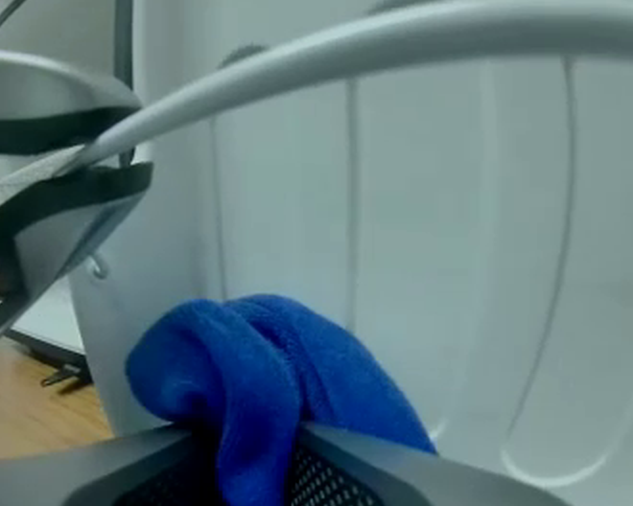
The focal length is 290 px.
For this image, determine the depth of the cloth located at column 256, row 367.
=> Roughly 0.08 meters.
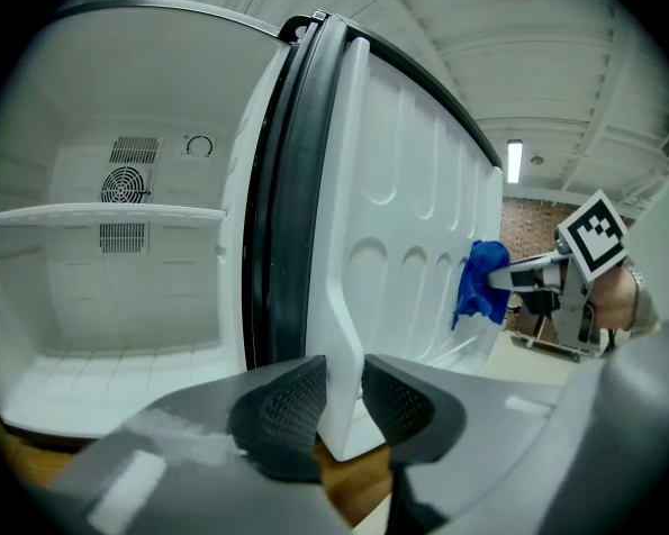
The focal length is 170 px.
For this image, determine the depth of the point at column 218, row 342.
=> Roughly 0.25 meters.
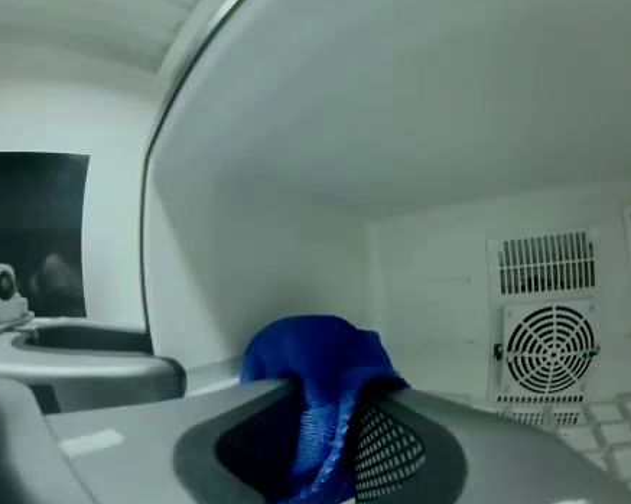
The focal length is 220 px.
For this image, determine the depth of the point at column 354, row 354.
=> Roughly 0.10 meters.
